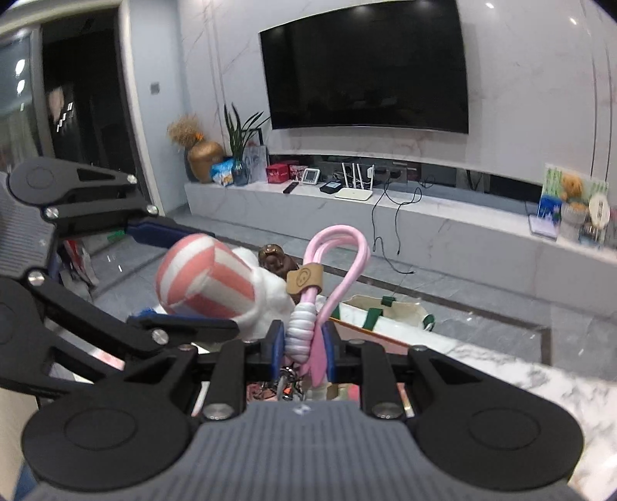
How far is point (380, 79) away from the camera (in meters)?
1.244

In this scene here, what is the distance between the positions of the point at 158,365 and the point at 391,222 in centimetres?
154.9

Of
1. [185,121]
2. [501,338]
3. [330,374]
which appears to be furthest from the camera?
[185,121]

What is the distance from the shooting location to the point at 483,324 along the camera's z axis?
1127mm

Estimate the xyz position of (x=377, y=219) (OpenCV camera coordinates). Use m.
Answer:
(0.418, -0.253, 1.555)

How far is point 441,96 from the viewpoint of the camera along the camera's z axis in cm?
112.4

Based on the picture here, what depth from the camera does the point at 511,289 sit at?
122.7 cm

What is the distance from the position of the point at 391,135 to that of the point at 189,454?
1.671 meters

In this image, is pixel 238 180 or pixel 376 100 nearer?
pixel 376 100

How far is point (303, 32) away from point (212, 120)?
1222 mm

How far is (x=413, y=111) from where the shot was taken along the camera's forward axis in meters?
1.241

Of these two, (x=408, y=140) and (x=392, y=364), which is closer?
(x=392, y=364)

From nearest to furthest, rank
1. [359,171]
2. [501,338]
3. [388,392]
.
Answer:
[388,392] → [501,338] → [359,171]

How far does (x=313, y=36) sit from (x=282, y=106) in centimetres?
51.4

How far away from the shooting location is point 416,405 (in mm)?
74

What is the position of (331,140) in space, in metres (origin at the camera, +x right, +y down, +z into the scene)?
(0.188, -0.765, 1.680)

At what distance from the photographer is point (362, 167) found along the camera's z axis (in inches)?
65.72

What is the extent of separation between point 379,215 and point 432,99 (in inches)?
27.30

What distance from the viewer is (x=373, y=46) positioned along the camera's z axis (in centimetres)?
116.1

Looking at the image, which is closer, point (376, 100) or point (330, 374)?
point (330, 374)

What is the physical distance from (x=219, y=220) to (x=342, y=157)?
1.292 meters

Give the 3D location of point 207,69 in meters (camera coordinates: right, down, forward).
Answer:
(-0.793, -1.657, 1.979)

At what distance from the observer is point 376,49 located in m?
1.161
